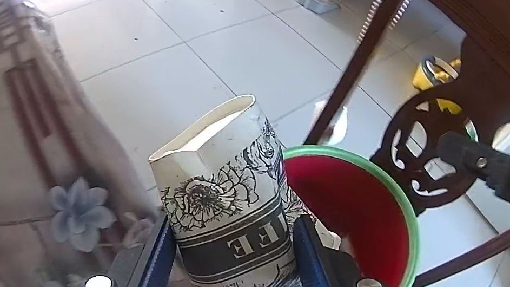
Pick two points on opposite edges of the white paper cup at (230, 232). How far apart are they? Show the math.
Actual span: about 4.0 cm
Endpoints: (179, 250), (288, 213)
Apparent span = sqrt((288 - 179)^2 + (250 - 213)^2) = 115 px
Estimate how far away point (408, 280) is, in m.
0.33
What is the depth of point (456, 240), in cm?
112.6
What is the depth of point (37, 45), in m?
0.35
